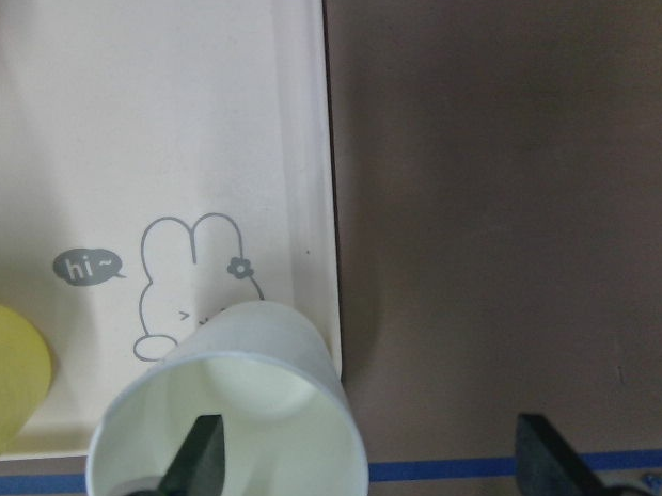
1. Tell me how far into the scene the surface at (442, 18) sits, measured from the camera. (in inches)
7.7
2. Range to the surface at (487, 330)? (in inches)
8.7
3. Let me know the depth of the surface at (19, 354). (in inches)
7.5
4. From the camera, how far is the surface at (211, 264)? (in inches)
8.3
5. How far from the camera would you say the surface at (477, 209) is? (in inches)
8.3
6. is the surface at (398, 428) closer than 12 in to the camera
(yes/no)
yes
